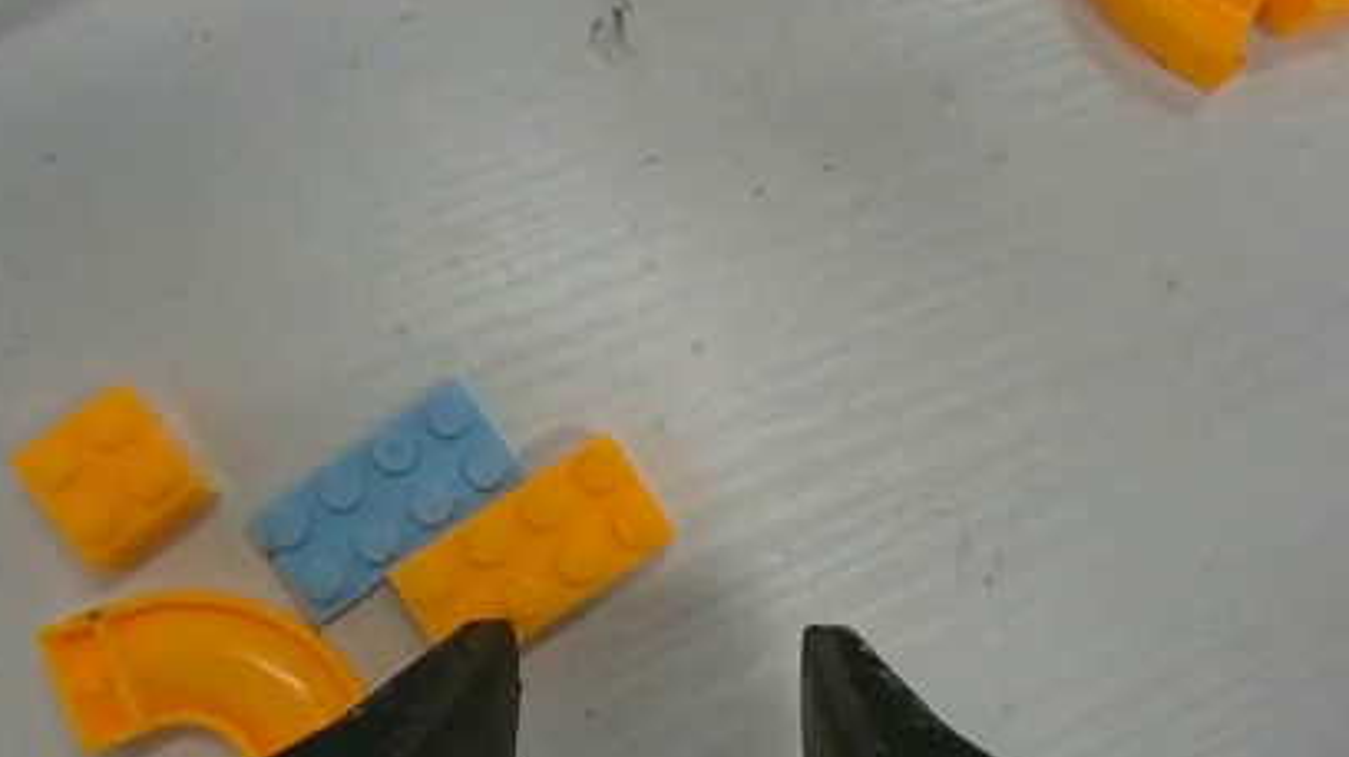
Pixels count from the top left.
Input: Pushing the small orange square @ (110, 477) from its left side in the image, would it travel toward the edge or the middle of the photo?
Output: the middle
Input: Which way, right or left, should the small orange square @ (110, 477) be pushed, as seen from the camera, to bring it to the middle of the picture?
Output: right
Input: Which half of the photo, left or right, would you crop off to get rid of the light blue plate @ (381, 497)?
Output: left
